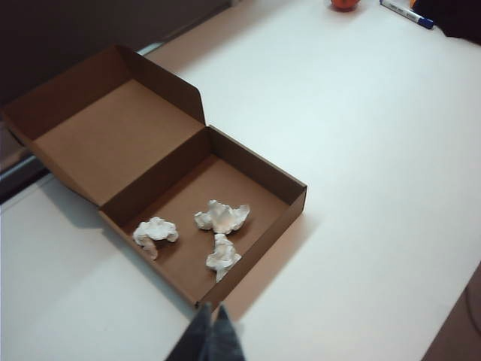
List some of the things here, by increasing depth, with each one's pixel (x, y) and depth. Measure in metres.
1. crumpled white paper: [225, 256]; 0.427 m
2. crumpled white paper: [219, 217]; 0.456 m
3. crumpled white paper: [156, 228]; 0.460 m
4. brown cardboard box: [131, 137]; 0.512 m
5. blue and white marker: [405, 12]; 0.773 m

